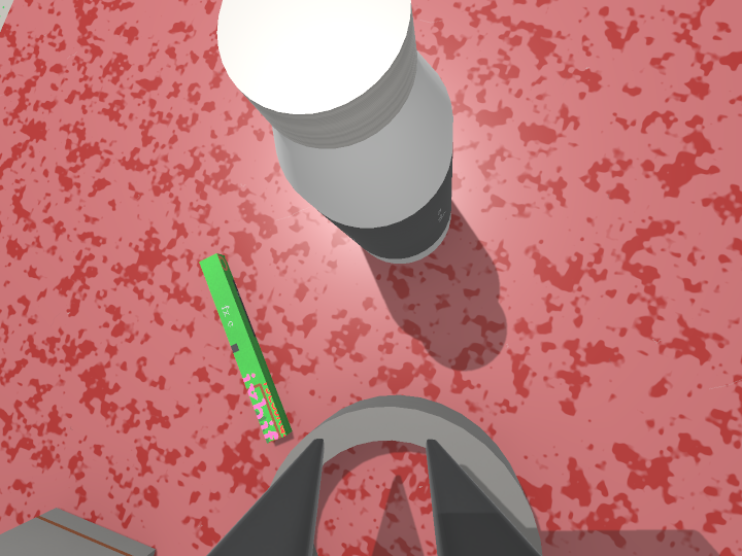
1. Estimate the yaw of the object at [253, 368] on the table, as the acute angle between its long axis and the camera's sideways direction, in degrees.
66°
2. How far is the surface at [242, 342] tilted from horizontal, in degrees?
0°
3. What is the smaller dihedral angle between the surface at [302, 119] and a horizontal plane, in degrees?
90°
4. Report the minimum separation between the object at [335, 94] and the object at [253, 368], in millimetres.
59 mm
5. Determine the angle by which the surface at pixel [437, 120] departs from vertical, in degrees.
19°
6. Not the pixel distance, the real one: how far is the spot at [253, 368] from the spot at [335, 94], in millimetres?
144 mm
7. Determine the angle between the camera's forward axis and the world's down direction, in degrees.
12°
